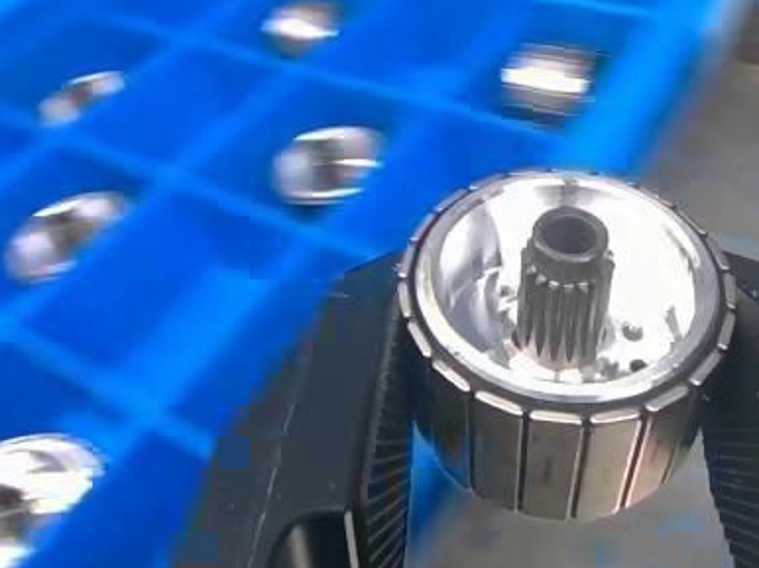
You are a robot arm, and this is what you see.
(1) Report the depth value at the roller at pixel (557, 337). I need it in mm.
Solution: about 77 millimeters
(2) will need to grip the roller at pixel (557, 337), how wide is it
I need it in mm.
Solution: about 31 millimeters
